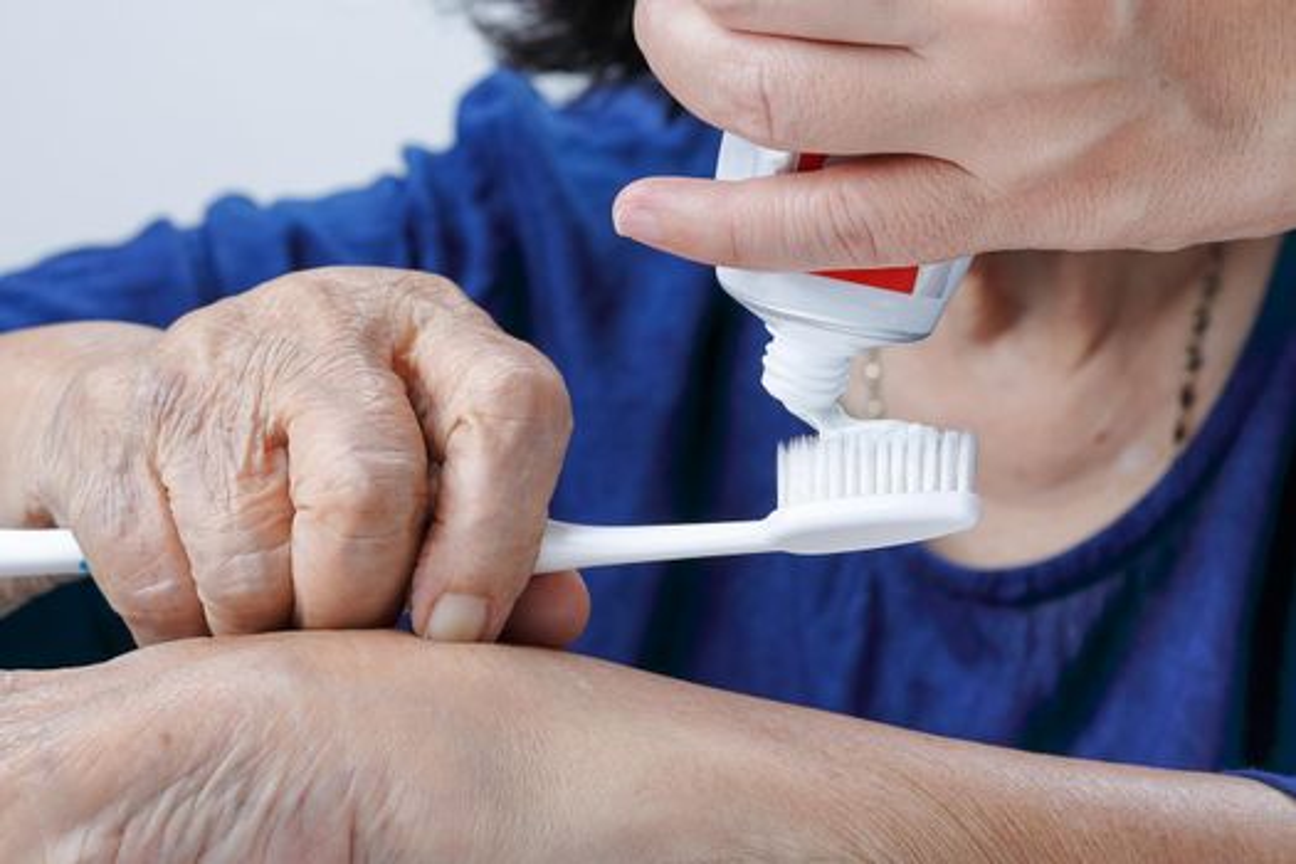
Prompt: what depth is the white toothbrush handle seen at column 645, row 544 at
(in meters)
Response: It's about 0.424 m away.

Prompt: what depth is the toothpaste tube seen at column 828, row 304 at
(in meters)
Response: It's about 0.417 m away.

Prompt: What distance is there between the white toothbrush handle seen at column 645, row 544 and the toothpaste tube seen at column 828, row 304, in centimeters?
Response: Just about 4.6 cm.

